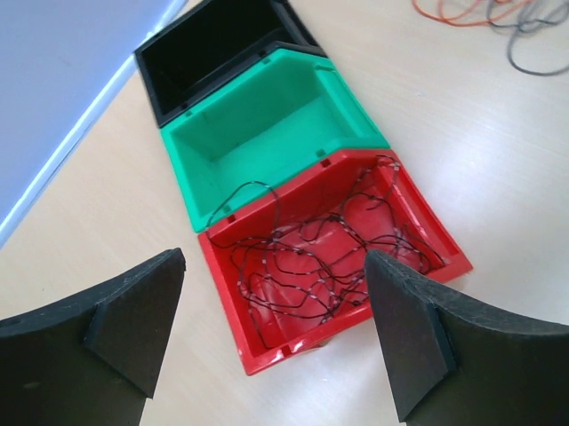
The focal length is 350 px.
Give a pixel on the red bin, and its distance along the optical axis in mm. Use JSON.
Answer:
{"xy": [267, 359], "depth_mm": 240}

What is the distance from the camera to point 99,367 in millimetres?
84

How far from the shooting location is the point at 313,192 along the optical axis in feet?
0.915

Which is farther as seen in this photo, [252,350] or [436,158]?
[436,158]

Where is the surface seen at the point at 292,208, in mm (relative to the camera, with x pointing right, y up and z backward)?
(4, 8, -287)

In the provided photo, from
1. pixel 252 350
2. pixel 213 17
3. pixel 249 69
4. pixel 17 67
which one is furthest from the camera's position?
pixel 17 67

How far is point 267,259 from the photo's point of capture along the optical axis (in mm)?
338

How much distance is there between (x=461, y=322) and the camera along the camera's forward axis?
0.071 metres

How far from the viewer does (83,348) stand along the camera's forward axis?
78 mm

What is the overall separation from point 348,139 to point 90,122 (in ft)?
1.336

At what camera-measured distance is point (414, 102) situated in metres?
0.338

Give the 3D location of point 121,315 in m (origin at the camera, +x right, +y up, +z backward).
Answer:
(-0.046, -0.027, -0.095)

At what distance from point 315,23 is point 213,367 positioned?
1.288ft

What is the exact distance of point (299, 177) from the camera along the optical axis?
0.264m

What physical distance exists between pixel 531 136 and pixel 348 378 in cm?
26.0

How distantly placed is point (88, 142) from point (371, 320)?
439 millimetres

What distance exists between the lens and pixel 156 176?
0.423m

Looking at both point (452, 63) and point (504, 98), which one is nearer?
point (504, 98)
